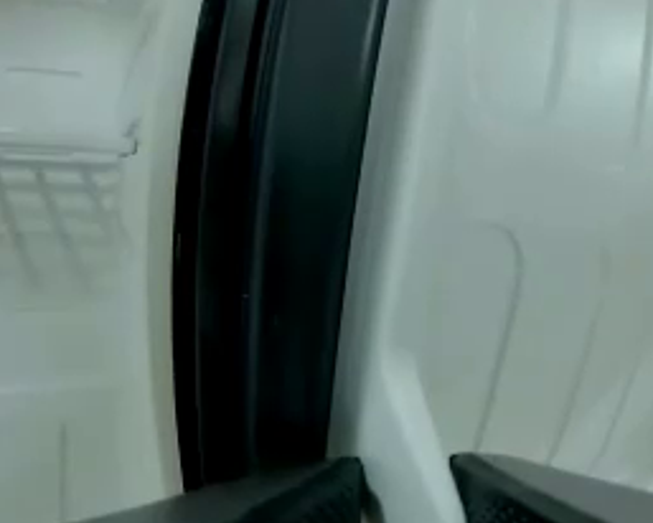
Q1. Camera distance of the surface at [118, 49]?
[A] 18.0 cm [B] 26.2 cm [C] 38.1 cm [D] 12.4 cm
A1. [B]

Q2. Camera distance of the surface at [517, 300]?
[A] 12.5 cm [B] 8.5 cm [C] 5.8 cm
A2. [A]

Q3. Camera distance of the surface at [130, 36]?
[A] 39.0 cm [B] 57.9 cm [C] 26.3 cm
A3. [C]

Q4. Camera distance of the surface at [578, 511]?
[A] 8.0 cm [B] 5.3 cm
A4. [B]

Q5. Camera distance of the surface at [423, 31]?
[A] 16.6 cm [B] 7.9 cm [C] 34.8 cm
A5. [B]

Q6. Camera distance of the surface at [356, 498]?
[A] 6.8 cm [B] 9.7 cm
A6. [B]

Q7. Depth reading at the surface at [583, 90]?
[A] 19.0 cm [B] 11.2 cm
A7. [B]

